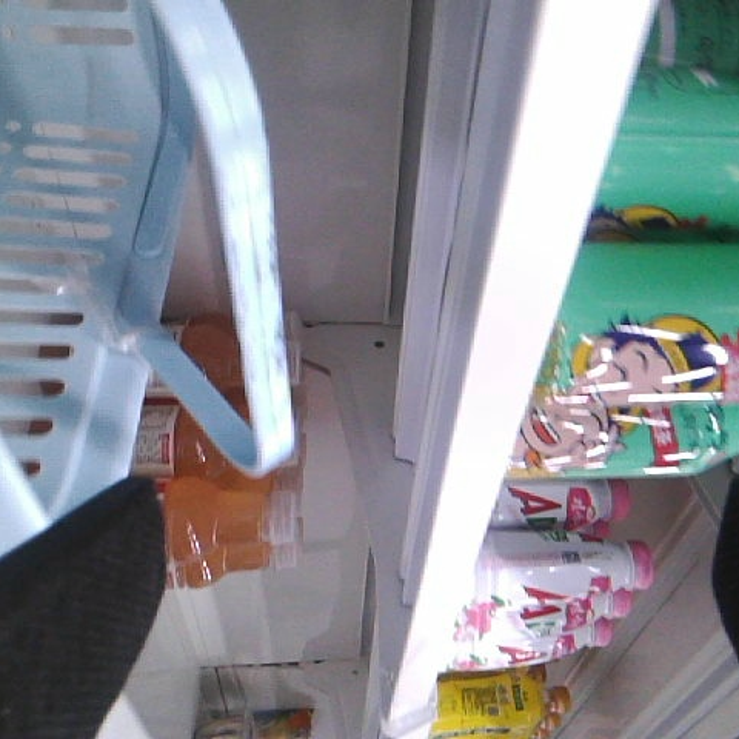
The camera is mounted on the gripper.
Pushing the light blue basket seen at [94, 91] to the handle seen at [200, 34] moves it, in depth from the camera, closer
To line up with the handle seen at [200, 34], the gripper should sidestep left.
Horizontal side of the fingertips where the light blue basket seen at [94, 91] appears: left
